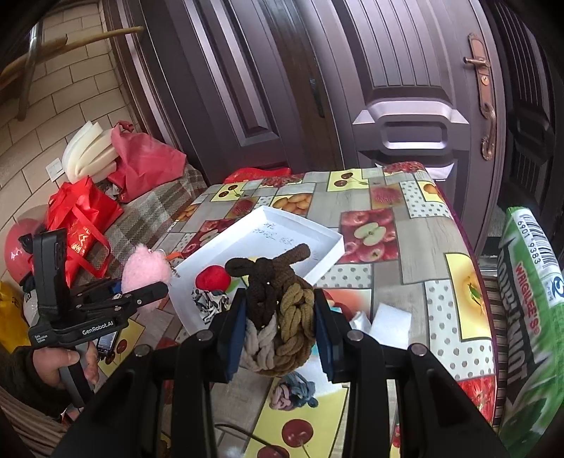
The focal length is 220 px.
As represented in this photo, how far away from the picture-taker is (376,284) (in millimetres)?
317

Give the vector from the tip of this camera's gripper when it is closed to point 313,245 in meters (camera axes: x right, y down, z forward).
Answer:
(0.067, -0.021, 0.304)

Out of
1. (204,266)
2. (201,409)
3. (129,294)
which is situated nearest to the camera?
(201,409)

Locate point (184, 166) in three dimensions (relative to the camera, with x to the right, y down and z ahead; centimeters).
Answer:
(-39.1, -29.1, 79.4)

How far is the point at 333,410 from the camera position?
0.194 metres

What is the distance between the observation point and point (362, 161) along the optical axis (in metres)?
0.833

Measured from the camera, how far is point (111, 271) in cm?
57.4

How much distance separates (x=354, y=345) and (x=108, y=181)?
0.998 m

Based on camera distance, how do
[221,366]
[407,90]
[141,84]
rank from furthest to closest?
1. [141,84]
2. [407,90]
3. [221,366]

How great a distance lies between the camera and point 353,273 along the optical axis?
351 mm

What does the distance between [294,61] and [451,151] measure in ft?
2.285

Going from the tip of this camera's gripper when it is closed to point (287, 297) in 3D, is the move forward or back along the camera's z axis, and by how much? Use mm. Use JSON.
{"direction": "back", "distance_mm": 18}

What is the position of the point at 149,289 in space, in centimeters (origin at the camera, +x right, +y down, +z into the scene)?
(-13.3, 5.2, 18.8)

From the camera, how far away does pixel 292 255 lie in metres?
0.133

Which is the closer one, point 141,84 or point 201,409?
point 201,409

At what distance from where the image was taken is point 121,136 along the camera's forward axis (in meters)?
0.557

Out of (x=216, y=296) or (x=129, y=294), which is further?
(x=216, y=296)

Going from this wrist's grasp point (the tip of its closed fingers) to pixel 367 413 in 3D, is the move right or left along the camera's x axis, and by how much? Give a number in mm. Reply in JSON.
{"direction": "right", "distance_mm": 22}

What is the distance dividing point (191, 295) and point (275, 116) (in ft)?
2.559

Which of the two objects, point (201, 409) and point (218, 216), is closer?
point (201, 409)

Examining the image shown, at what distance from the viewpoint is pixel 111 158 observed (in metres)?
0.620

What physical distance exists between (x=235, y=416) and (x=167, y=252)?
1.637 feet

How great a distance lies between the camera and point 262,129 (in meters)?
0.894

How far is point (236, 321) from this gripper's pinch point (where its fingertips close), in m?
0.045

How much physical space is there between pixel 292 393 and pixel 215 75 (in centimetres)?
111.9

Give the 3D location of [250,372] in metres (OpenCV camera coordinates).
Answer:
(-0.042, 0.192, 0.265)

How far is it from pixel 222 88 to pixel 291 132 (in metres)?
0.394
